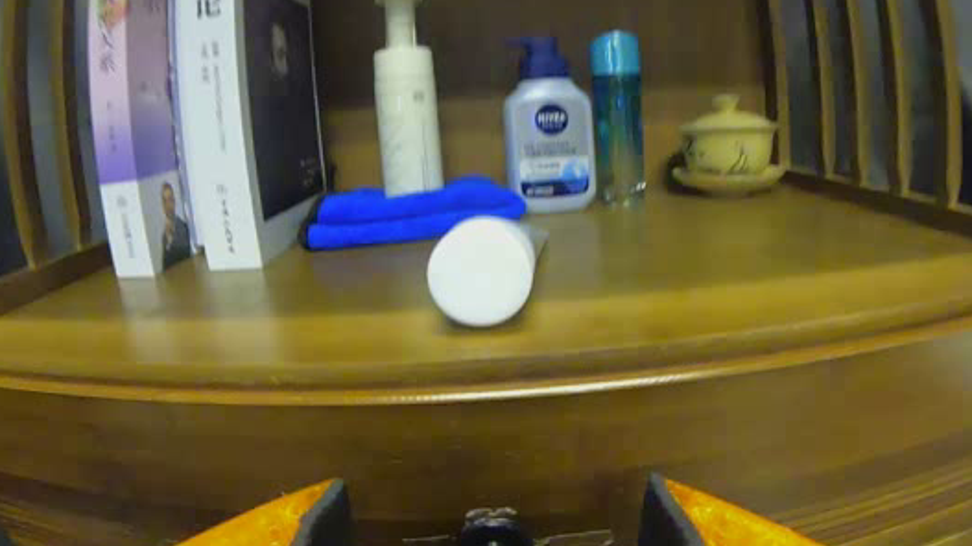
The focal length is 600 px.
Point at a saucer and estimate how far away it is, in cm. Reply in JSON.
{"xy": [727, 183], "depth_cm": 42.1}
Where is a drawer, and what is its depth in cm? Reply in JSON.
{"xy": [196, 478], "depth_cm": 18.4}
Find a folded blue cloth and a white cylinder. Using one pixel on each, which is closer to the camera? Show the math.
Folded blue cloth: at (410, 213), depth ≈ 35.9 cm
White cylinder: at (484, 270), depth ≈ 20.4 cm
Compare the depths: 20.4 < 35.9
Closer: white cylinder
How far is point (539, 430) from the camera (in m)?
0.182
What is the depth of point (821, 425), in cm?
18.7
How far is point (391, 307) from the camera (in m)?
0.241
